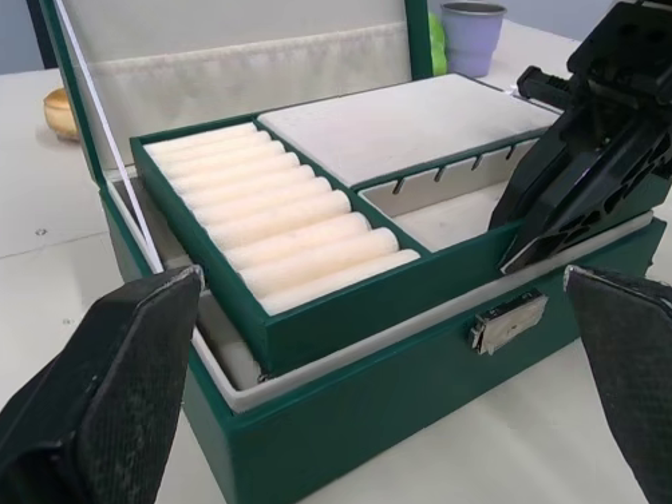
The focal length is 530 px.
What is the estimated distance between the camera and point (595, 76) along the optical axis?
17.7 centimetres

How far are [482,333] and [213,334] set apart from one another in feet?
0.32

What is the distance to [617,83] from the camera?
168mm

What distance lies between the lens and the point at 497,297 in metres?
0.20

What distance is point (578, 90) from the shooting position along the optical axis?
7.35 inches

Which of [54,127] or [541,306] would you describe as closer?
[541,306]

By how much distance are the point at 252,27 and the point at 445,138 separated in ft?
0.43

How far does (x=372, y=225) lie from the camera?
210 millimetres

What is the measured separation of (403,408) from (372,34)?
0.809 feet

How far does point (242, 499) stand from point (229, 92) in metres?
0.22

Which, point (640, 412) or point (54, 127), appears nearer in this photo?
point (640, 412)

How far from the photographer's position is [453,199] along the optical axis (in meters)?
0.26

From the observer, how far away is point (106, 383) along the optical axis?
6.2cm

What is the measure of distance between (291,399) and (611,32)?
0.16 metres

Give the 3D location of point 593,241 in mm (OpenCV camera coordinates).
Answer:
(109, -4, 222)

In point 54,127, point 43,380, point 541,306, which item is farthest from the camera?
point 54,127

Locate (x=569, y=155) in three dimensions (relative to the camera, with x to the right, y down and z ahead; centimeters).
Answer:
(8.2, -3.4, 18.2)

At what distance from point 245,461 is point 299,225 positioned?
8.8cm

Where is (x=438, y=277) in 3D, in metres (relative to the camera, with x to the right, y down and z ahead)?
(0.035, 0.009, 0.180)

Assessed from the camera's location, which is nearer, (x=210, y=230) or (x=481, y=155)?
(x=210, y=230)

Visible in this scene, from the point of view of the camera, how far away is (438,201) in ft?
0.82

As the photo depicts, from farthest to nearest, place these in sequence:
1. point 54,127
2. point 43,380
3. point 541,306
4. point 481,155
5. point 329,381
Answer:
point 54,127 → point 481,155 → point 541,306 → point 329,381 → point 43,380

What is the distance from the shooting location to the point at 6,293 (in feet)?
0.94
